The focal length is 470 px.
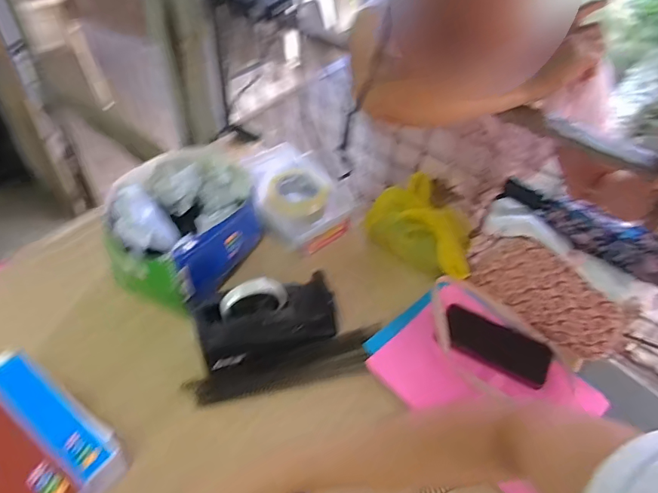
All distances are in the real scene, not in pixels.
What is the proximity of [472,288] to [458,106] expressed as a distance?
0.531 metres

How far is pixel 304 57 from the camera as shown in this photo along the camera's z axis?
2.992 feet

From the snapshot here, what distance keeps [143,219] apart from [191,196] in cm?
9.8

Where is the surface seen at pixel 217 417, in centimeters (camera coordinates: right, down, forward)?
(-15.8, 24.4, 66.5)

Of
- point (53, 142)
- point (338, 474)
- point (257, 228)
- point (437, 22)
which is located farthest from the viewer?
point (53, 142)

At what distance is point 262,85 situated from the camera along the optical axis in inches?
40.23

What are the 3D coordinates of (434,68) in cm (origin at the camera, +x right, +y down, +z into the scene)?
(24.9, -42.0, 110.6)

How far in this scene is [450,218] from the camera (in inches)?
31.55

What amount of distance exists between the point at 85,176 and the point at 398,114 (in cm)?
166.0

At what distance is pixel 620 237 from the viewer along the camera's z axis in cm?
64.1

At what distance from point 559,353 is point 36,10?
2004 millimetres

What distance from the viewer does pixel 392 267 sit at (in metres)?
0.818

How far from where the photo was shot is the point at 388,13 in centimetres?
111.7

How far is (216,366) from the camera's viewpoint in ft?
2.125

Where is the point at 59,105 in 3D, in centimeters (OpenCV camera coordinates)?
(-113.0, -59.4, 196.5)

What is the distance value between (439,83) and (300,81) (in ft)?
1.242

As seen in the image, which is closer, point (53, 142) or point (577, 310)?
point (577, 310)

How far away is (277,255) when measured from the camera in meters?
0.842

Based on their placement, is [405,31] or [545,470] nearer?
[545,470]

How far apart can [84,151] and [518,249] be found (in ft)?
6.735

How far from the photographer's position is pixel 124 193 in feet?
2.377

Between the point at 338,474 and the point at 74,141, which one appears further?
the point at 74,141

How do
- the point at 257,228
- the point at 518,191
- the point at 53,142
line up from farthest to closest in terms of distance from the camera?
the point at 53,142 → the point at 257,228 → the point at 518,191
